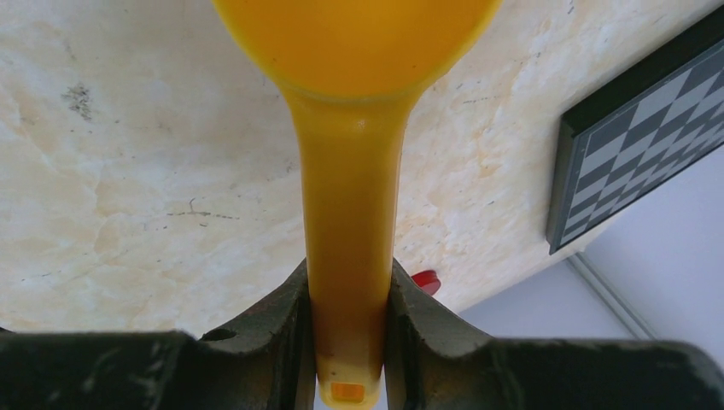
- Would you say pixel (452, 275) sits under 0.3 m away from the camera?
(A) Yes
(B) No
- B
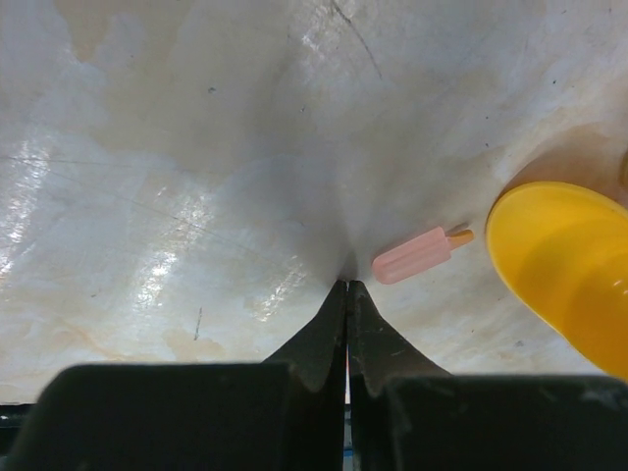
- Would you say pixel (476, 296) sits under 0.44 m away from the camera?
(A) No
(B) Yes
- B
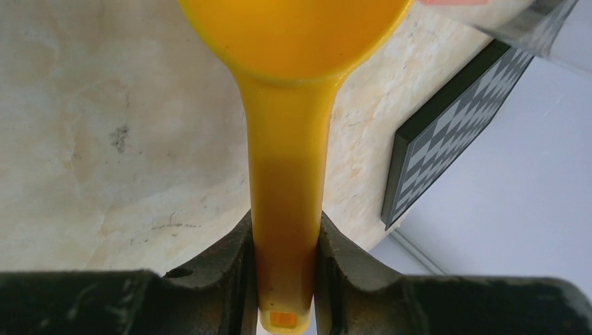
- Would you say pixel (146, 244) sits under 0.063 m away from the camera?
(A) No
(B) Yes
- A
